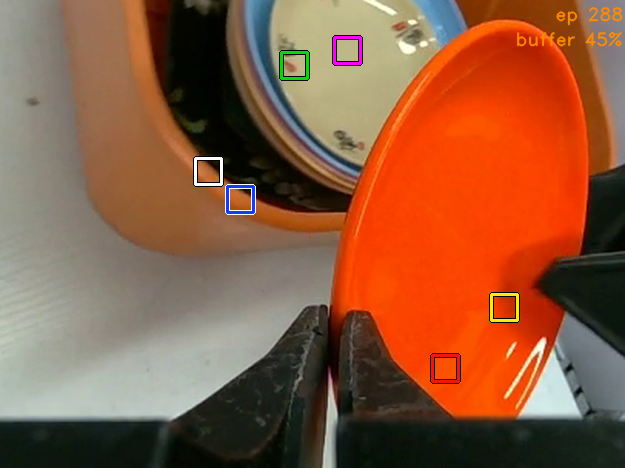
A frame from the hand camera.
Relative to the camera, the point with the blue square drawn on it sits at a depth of 26.2 centimeters.
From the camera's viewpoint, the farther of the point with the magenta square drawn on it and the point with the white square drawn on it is the point with the magenta square drawn on it.
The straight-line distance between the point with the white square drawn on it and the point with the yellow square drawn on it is 13.1 centimeters.
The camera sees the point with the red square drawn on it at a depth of 20.5 centimeters.
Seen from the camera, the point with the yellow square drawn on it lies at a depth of 21.4 centimeters.
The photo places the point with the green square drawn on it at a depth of 40.1 centimeters.
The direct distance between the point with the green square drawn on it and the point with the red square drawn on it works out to 25.8 centimeters.
